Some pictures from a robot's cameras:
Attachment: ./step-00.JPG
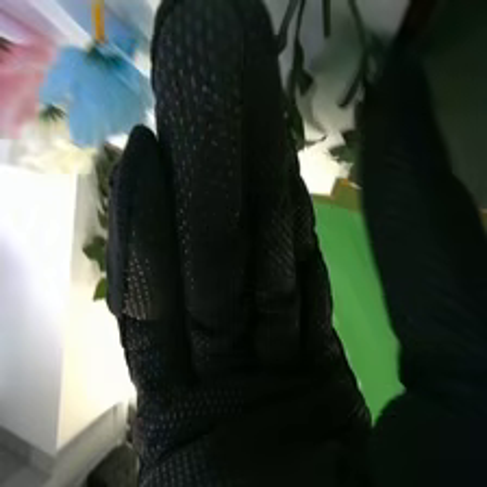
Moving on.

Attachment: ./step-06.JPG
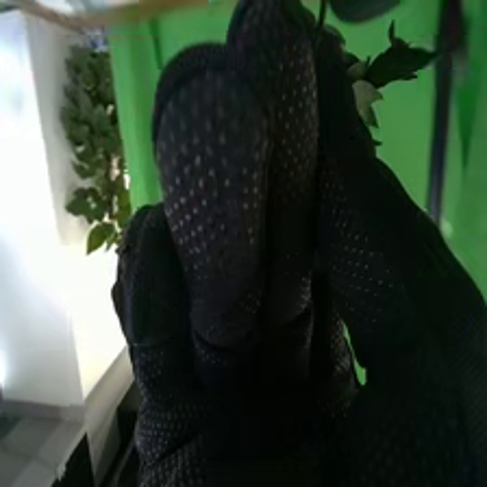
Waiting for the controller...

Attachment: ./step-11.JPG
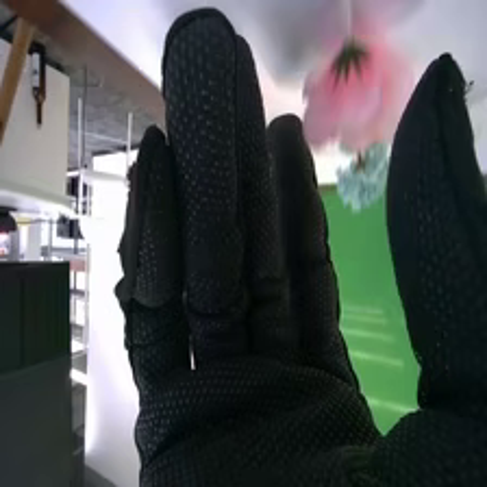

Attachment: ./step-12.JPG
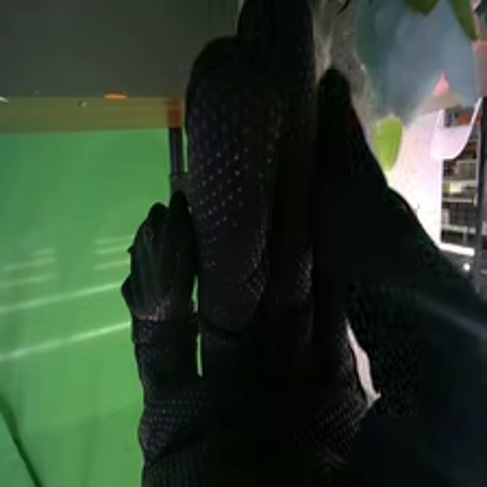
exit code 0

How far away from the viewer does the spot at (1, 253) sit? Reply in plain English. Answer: It's roughly 3.2 feet from the lens.
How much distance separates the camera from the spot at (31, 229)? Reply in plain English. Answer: 3.3 feet, roughly.
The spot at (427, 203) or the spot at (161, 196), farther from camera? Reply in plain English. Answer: It would be the spot at (427, 203).
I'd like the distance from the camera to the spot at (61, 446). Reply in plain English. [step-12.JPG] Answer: 3.6 feet, roughly.
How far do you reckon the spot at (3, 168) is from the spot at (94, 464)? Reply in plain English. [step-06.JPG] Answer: Close to 6.9 feet.
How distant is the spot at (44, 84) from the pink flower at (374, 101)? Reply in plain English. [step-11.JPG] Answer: I'd say 7.5 feet.
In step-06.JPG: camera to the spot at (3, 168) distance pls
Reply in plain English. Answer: Looks like 8.2 feet.
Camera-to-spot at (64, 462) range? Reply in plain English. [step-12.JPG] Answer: It's about 3.7 feet away.
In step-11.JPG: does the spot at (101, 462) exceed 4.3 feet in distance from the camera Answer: yes
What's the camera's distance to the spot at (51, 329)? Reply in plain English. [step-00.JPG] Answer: It's 8.7 feet away.
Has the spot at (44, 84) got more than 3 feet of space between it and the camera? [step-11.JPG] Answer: yes
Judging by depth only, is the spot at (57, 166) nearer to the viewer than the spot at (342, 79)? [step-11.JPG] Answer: no
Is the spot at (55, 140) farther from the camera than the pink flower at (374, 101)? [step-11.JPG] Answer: yes
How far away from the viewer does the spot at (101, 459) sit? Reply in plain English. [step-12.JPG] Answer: 3.9 feet or so.
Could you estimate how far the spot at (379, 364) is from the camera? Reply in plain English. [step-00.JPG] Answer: Roughly 3.5 feet.
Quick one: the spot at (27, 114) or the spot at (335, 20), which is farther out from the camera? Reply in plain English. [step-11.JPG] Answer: The spot at (27, 114) is further.
